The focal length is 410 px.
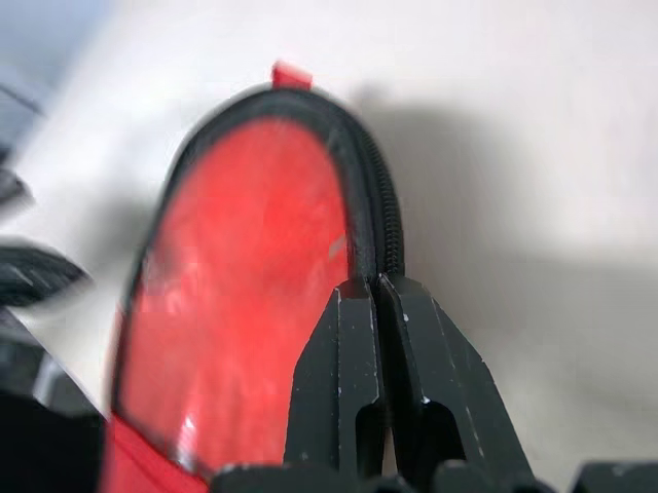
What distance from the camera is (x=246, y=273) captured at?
0.494 ft

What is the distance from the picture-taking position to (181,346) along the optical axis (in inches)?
6.71

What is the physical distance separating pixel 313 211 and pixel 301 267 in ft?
0.06

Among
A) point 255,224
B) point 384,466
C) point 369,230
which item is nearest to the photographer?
point 384,466

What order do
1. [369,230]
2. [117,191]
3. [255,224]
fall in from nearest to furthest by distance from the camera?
[369,230], [255,224], [117,191]

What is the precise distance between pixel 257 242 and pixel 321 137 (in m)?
0.04

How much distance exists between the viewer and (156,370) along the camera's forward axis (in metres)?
0.18

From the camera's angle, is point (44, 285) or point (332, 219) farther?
point (44, 285)

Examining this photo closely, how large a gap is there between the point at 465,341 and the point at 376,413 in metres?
0.02

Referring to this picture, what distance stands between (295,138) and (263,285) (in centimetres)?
5.3

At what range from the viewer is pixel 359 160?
0.378ft

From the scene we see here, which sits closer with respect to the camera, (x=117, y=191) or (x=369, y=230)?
(x=369, y=230)

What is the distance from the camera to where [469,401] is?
60mm

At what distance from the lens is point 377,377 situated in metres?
0.06

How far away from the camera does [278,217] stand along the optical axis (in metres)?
0.14

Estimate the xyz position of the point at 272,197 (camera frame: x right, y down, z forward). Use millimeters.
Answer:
(-19, -17, 147)

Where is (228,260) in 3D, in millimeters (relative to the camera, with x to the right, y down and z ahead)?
(-38, 6, 160)

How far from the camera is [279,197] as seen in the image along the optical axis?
5.69 inches

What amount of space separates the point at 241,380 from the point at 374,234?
74 millimetres

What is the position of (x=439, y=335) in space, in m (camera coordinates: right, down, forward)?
(0.020, 0.016, 0.070)

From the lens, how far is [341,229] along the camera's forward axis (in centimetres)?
11.8

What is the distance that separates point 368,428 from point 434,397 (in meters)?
0.01

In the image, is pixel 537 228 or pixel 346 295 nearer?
pixel 346 295
